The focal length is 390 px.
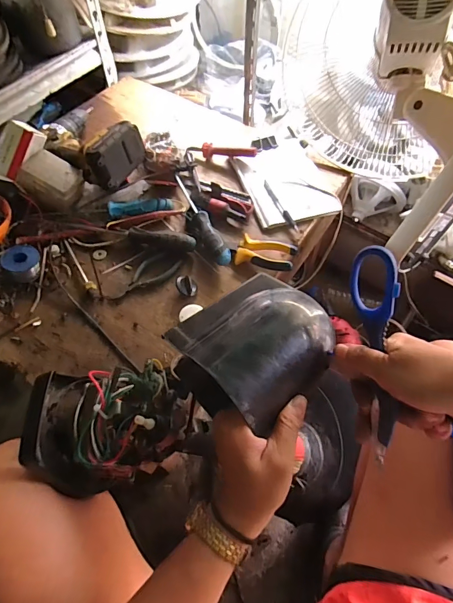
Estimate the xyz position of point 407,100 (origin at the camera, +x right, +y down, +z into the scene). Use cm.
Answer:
(29.2, -32.5, 60.9)

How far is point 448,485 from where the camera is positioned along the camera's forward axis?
42.3cm

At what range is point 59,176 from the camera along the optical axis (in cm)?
65.6

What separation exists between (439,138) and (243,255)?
0.355 metres

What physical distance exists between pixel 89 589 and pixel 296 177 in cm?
67.0

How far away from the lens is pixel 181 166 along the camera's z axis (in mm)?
727

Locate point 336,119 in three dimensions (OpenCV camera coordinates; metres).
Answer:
(0.239, -0.394, 0.820)

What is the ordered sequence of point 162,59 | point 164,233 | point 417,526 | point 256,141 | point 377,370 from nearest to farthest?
point 377,370 → point 417,526 → point 164,233 → point 256,141 → point 162,59

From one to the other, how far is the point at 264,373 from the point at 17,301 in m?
0.459

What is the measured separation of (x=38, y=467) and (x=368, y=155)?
78.0 cm

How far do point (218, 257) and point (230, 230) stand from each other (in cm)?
9.0

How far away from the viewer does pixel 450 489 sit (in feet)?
1.382

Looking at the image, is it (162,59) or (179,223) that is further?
(162,59)

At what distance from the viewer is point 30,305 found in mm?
600

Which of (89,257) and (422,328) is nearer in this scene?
(89,257)

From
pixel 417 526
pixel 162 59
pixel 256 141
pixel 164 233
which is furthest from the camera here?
pixel 162 59

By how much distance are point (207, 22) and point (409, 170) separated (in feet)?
3.430

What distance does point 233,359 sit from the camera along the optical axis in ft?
1.040

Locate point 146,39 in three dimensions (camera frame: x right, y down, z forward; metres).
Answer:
(-0.200, -0.658, 0.947)

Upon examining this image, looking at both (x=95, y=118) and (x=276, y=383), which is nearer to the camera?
(x=276, y=383)

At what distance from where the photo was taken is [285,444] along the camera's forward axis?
310 mm

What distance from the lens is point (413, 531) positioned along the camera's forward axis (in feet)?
1.432

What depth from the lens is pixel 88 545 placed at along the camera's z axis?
1.241 feet
